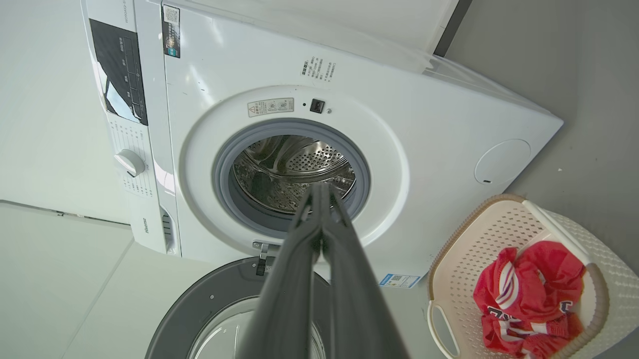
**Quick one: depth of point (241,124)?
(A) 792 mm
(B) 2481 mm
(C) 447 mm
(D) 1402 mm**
C

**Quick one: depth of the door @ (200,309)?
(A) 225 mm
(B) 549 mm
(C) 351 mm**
B

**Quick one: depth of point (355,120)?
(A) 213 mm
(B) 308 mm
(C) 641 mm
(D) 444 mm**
D

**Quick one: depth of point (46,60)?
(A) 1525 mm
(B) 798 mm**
B

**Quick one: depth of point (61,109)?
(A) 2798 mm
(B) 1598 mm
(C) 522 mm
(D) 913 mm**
D

